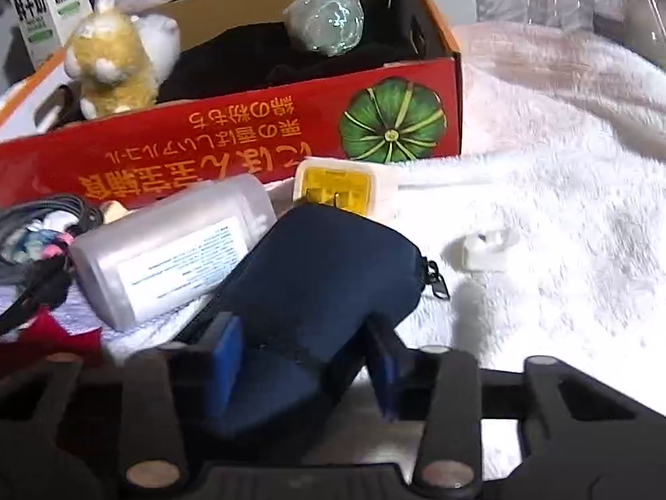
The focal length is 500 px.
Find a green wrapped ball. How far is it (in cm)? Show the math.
Position in the image: (325, 18)
Endpoints: (293, 41), (361, 3)
Size in pixels = sqrt((361 - 293)^2 + (41 - 3)^2) = 78 px
True size ≈ 6.1 cm
Depth = focal length * true size / size in pixels = 500 * 6.1 / 78 = 39.1 cm
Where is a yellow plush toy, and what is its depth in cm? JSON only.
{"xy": [112, 59], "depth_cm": 31.5}
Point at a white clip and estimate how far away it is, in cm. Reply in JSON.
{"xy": [487, 248], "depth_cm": 20.0}
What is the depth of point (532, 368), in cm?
8.5
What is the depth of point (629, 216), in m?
0.201
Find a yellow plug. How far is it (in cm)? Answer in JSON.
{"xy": [335, 187], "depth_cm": 21.6}
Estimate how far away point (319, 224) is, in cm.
15.9
